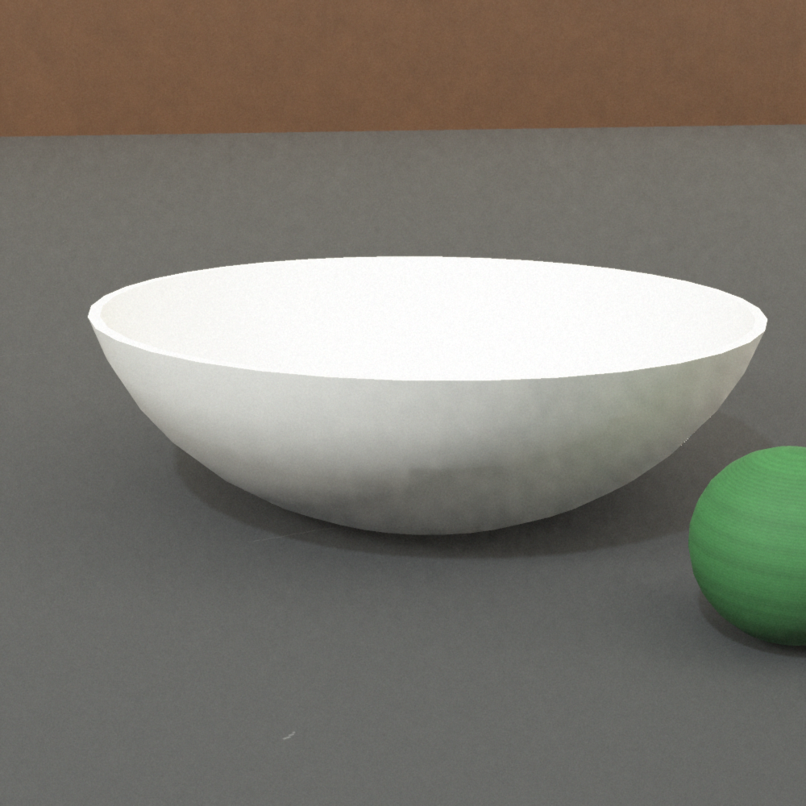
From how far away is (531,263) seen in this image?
16.10 inches

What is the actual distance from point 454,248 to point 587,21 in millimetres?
2761

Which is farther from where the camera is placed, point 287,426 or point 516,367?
point 516,367

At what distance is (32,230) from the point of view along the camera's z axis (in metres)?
0.937

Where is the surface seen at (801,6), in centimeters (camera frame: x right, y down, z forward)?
(129.7, -128.9, 384.5)

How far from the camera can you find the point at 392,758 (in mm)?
204

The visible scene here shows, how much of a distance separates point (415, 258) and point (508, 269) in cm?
3.3

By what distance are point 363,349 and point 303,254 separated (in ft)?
1.378

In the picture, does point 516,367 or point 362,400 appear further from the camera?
point 516,367

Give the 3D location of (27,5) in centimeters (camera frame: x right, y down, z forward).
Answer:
(-81.0, -85.7, 254.7)

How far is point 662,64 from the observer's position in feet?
11.725

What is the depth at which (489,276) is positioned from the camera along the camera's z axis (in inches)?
16.28

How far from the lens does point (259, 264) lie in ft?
1.308

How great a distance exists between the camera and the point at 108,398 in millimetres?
437

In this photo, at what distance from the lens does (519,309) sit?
0.408m

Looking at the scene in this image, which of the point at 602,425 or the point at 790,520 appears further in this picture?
the point at 602,425

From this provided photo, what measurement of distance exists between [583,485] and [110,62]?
261.6cm
